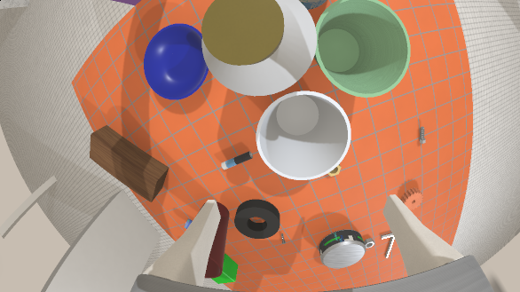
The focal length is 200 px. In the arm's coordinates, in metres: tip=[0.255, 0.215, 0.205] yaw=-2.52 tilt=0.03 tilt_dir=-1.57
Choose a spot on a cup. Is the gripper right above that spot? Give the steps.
Cup: at (303, 135)
Spot straight below the gripper: (292, 128)
Gap right in the picture ≈ 0.014 m
Gap up in the picture ≈ -0.008 m
Picture right, in the arm's axes = (cos(yaw), sin(yaw)) = (cos(-2.52), sin(-2.52)) = (-0.813, -0.582)
Picture up, in the arm's axes = (-sin(yaw), cos(yaw)) = (0.582, -0.813)
Move = gap right * picture right + gap up * picture up = 0.014 * (-0.813, -0.582) + (-0.008) * (0.582, -0.813) = (-0.016, -0.002) m
Target = tip + move = (0.255, 0.215) + (-0.016, -0.002) = (0.239, 0.213) m
Distance to move = sqrt((-0.016)^2 + (-0.002)^2) = 0.016 m
Lined up (within 0.02 m)? 0.016 < 0.02, so yes
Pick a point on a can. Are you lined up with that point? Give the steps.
Can: at (342, 248)
Spot straight below the gripper: (292, 128)
Gap right in the picture ≈ 0.083 m
Gap up in the picture ≈ -0.200 m
Picture right, in the arm's axes = (cos(yaw), sin(yaw)) = (cos(-2.52), sin(-2.52)) = (-0.813, -0.582)
Picture up, in the arm's axes = (-sin(yaw), cos(yaw)) = (0.582, -0.813)
Move = gap right * picture right + gap up * picture up = 0.083 * (-0.813, -0.582) + (-0.200) * (0.582, -0.813) = (-0.184, 0.114) m
Target = tip + move = (0.255, 0.215) + (-0.184, 0.114) = (0.071, 0.329) m
Distance to move = sqrt((-0.184)^2 + 0.114^2) = 0.216 m
Lined up (within 0.02 m)? 0.216 >= 0.02, so no
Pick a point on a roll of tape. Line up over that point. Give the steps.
Roll of tape: at (257, 210)
Spot straight below the gripper: (292, 128)
Gap right in the picture ≈ -0.051 m
Gap up in the picture ≈ -0.118 m
Picture right, in the arm's axes = (cos(yaw), sin(yaw)) = (cos(-2.52), sin(-2.52)) = (-0.813, -0.582)
Picture up, in the arm's axes = (-sin(yaw), cos(yaw)) = (0.582, -0.813)
Move = gap right * picture right + gap up * picture up = -0.051 * (-0.813, -0.582) + (-0.118) * (0.582, -0.813) = (-0.027, 0.126) m
Target = tip + move = (0.255, 0.215) + (-0.027, 0.126) = (0.228, 0.341) m
Distance to move = sqrt((-0.027)^2 + 0.126^2) = 0.129 m
Lined up before the move (within 0.02 m)? 0.129 >= 0.02, so no
